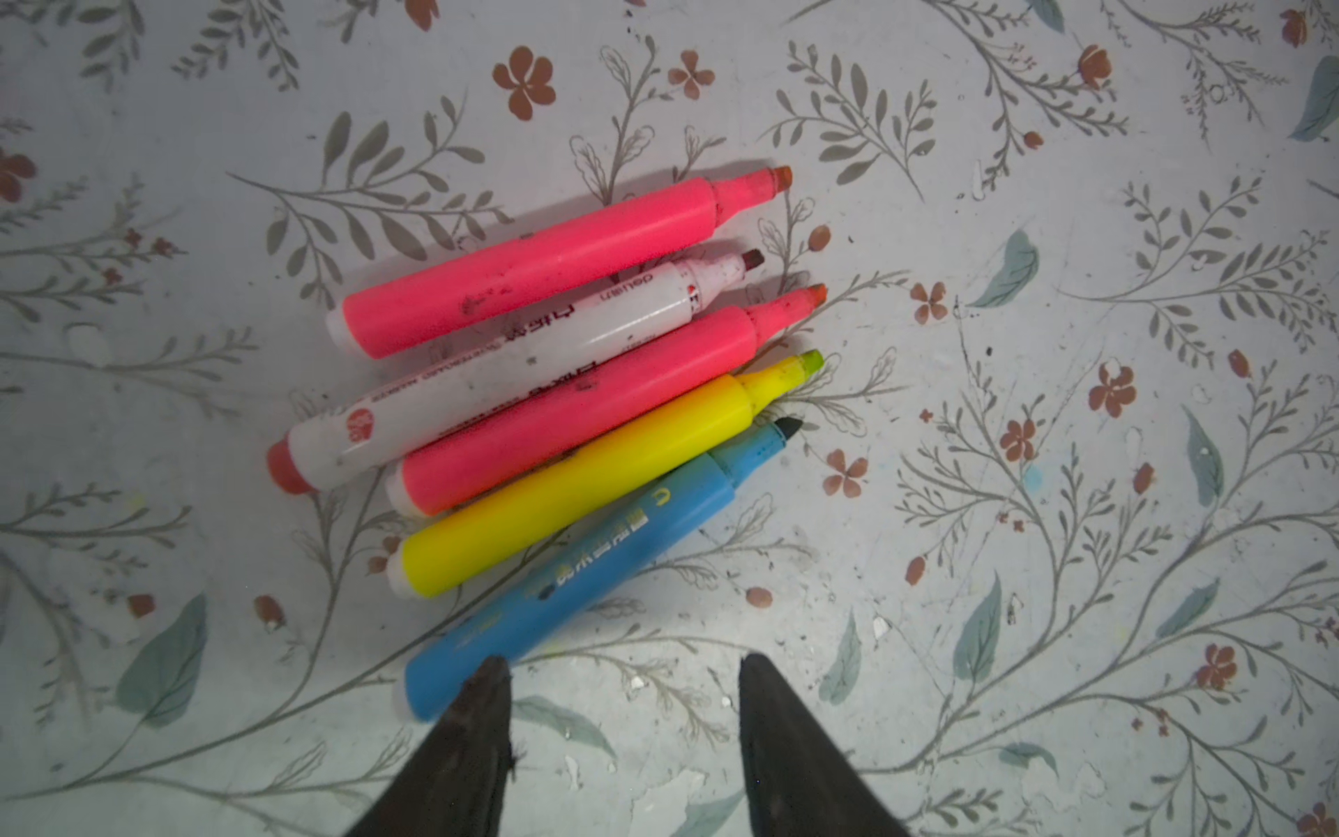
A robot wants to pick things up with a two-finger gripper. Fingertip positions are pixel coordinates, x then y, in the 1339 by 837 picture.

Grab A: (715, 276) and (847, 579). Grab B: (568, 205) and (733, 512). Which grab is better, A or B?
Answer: B

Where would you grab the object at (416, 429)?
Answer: [[581, 202], [722, 522]]

